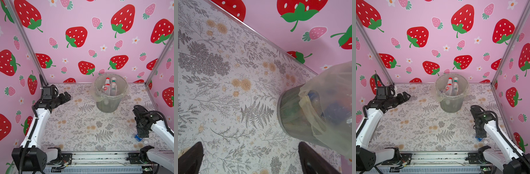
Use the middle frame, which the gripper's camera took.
1. Quick check: fingertips to the bin seen at x=289, y=114, along the approach axis, how far, in cm? Format: JSON
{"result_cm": 22.1}
2. Left of the end effector or right of it, where's the bin seen at x=289, y=114? Format: JSON
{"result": "right"}
